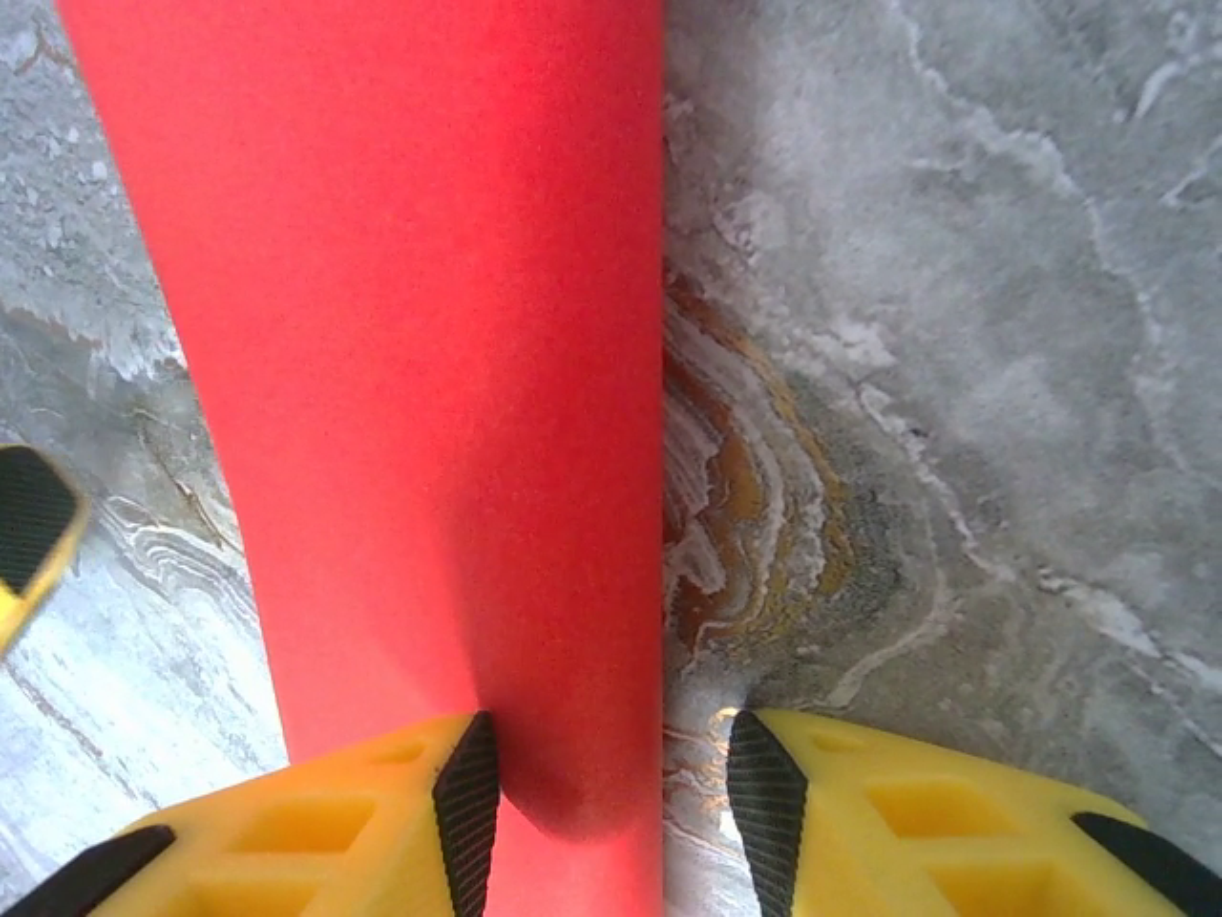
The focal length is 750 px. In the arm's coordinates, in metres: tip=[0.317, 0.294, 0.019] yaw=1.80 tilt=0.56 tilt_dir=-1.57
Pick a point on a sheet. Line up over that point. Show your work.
Sheet: at (401, 383)
Where the gripper would land: (621, 741)
Gap right in the picture ~ -0.026 m
Gap up in the picture ~ 0.044 m
Picture right, in the arm's axes = (cos(yaw), sin(yaw)) = (cos(1.80), sin(1.80)) = (-0.227, 0.974)
Picture up, in the arm's axes = (-sin(yaw), cos(yaw)) = (-0.974, -0.227)
Move = gap right * picture right + gap up * picture up = -0.026 * (-0.227, 0.974) + 0.044 * (-0.974, -0.227) = (-0.037, -0.035) m
Goal = tip + move = (0.317, 0.294) + (-0.037, -0.035) = (0.280, 0.259) m
Distance to move = sqrt((-0.037)**2 + (-0.035)**2) = 0.051 m
Already lined up (within 0.02 m)? 0.051 >= 0.02, so no
